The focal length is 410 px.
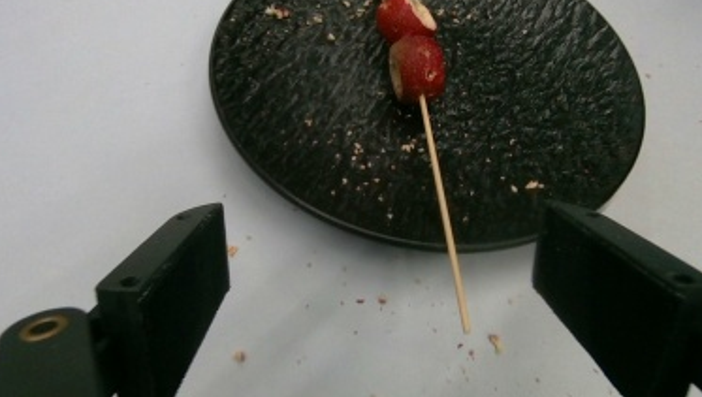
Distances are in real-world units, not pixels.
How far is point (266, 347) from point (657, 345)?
4.79 inches

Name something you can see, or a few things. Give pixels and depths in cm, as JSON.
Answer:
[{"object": "round black plate", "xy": [544, 134], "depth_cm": 19.4}, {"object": "white table", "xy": [55, 117], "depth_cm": 19.5}, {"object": "wooden skewer", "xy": [443, 222], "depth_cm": 15.4}]

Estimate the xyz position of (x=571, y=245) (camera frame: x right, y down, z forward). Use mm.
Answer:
(47, 10, 88)

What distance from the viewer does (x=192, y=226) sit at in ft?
0.278

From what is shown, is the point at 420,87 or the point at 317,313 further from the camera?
the point at 420,87

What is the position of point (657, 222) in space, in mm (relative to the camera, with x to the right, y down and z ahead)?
(141, 11, 190)

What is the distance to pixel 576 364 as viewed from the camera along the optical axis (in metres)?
0.157

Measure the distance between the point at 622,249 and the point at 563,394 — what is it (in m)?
0.103

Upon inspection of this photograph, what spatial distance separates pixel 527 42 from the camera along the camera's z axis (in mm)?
225

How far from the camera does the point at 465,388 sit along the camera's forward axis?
0.150 metres

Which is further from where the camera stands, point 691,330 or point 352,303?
point 352,303

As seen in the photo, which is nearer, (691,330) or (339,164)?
(691,330)

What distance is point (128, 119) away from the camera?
197mm

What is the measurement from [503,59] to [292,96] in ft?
0.380

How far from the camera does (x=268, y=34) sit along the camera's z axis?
0.209 meters

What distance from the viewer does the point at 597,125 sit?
192 mm

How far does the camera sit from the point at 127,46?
221 mm

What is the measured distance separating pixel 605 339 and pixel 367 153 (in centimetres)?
12.1
